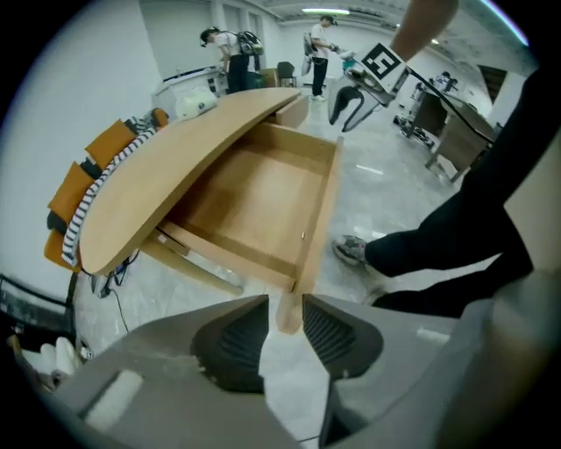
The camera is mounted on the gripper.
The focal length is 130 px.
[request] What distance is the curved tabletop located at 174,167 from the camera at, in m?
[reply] 0.152 m.
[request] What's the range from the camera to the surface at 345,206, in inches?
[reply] 25.5 in.
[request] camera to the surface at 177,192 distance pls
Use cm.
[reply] 13.2 cm.
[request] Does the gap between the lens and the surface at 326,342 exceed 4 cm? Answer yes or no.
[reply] Yes.
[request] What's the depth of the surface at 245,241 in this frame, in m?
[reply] 0.202 m.
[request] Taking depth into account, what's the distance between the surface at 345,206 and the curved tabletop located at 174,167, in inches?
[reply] 27.2 in.
